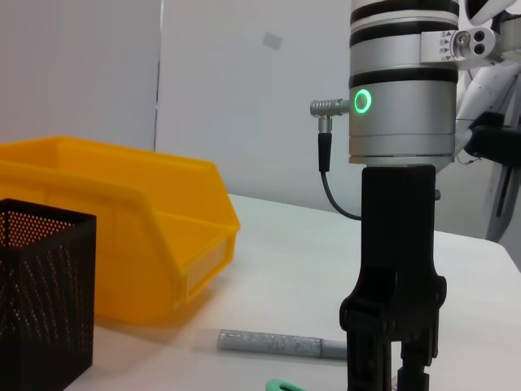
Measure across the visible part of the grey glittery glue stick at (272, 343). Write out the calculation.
True span ≈ 1.5 cm
Edges: (271, 354), (273, 334)
Span in pixels = √((273 - 271)² + (354 - 334)²) = 20 px
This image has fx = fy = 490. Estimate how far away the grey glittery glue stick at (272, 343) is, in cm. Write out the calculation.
Distance from the camera = focal length · true span / span in pixels = 490 · 1.5 / 20 = 36.8 cm
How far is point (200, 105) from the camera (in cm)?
87.2
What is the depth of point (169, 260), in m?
0.375
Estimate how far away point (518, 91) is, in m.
1.857
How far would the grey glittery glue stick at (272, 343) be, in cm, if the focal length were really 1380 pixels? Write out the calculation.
Distance from the camera = focal length · true span / span in pixels = 1380 · 1.5 / 20 = 103.5 cm
